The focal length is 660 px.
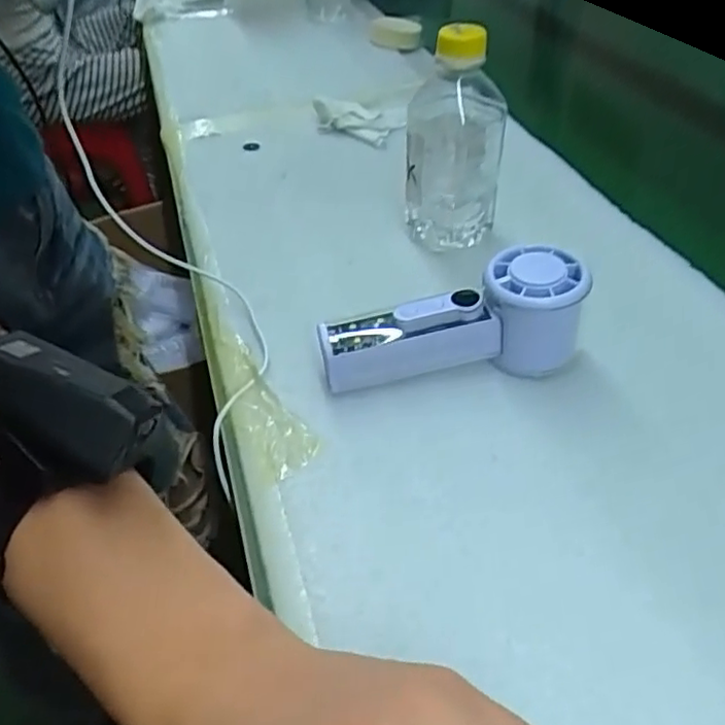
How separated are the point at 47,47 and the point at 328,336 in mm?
1496

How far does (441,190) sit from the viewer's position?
0.484m

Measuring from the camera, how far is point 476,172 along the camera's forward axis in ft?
1.509

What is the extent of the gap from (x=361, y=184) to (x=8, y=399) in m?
0.535

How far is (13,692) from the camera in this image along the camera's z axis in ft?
2.887

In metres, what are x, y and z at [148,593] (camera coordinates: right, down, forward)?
(-0.075, 0.081, 0.234)

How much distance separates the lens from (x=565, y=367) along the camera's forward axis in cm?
39.2

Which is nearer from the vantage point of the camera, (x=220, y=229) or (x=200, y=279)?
(x=200, y=279)

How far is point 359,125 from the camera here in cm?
63.8

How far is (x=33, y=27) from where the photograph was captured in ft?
4.794

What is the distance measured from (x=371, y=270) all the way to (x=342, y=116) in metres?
0.240

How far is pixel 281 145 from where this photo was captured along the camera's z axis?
2.108 ft

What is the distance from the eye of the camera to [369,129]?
63.7 centimetres

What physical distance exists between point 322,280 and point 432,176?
40.4cm

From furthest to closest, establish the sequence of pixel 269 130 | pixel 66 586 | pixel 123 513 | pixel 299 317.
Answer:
1. pixel 299 317
2. pixel 269 130
3. pixel 123 513
4. pixel 66 586

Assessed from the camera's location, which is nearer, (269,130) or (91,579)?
(91,579)

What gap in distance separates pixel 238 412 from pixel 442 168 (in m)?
0.233

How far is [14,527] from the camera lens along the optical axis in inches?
9.44

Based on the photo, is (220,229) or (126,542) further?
(220,229)

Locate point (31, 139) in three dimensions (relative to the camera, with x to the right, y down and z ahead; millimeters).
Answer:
(-245, -165, 492)

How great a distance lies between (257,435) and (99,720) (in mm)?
737

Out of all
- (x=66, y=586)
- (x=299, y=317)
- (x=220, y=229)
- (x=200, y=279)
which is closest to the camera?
(x=66, y=586)

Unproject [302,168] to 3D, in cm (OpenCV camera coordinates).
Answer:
(-6.2, -19.9, 68.1)
